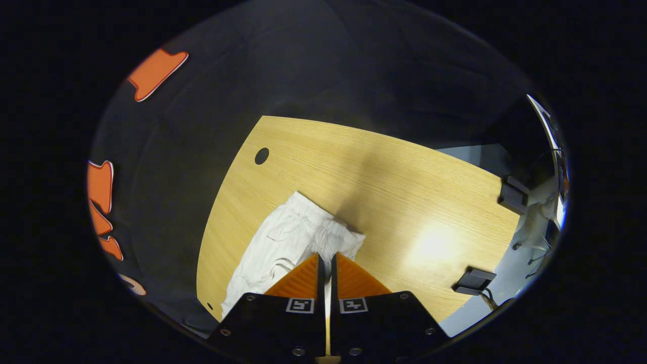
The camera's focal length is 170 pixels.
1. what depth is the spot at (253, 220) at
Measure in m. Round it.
It's 0.37m away.
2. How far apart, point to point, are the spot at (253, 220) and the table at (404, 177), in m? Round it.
About 0.35m.
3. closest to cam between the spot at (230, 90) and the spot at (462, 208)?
It's the spot at (462, 208).
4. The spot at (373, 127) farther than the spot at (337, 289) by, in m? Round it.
The spot at (373, 127) is 0.70m farther back.
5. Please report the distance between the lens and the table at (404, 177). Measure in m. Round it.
It's roughly 0.26m from the lens.
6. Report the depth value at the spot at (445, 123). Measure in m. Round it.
The spot at (445, 123) sits about 0.65m away.
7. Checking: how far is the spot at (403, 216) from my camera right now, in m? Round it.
Roughly 0.24m.
